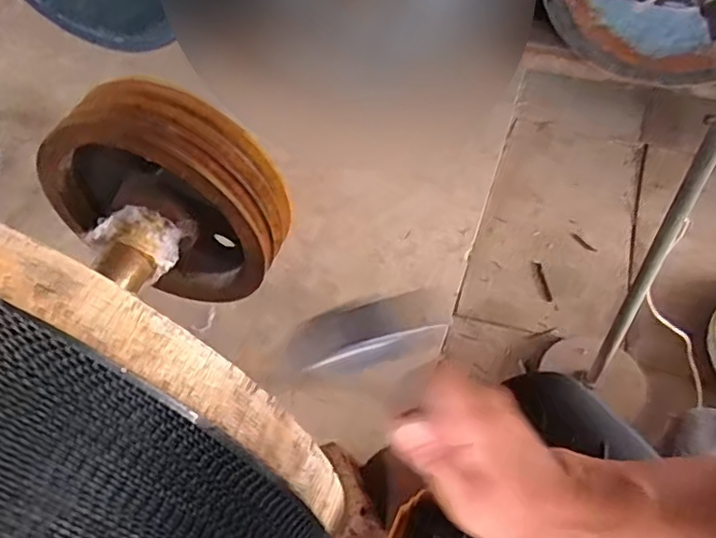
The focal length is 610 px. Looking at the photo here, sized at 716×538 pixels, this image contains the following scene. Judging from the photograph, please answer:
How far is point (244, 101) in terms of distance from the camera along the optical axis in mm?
1730

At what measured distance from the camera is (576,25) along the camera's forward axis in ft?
4.271

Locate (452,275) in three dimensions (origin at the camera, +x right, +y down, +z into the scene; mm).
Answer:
(184, 14, 1192)

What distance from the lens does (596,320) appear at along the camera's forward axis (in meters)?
1.140

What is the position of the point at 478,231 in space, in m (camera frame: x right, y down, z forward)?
(0.253, -0.077, 1.275)

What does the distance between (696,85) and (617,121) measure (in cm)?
17.2

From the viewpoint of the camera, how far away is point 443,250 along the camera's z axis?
1.239 meters

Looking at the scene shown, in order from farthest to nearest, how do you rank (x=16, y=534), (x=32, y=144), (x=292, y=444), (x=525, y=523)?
(x=32, y=144) > (x=292, y=444) > (x=525, y=523) > (x=16, y=534)

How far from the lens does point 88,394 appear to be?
325 millimetres

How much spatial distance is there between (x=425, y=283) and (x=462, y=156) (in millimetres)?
404

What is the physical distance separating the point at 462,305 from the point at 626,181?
495mm

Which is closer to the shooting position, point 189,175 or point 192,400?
point 192,400

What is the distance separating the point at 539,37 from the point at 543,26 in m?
0.028

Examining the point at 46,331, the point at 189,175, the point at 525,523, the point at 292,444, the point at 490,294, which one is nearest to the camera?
the point at 46,331

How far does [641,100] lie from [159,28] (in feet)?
3.803

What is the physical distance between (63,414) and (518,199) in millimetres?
1144

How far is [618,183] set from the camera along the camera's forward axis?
1323 mm

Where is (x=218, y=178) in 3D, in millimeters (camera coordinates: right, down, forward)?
(-148, -97, 651)

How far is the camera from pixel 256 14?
1597mm

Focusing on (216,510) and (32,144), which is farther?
(32,144)

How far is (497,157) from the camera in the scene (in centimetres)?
140.0

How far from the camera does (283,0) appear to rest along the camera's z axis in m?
1.602

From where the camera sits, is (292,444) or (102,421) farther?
(292,444)
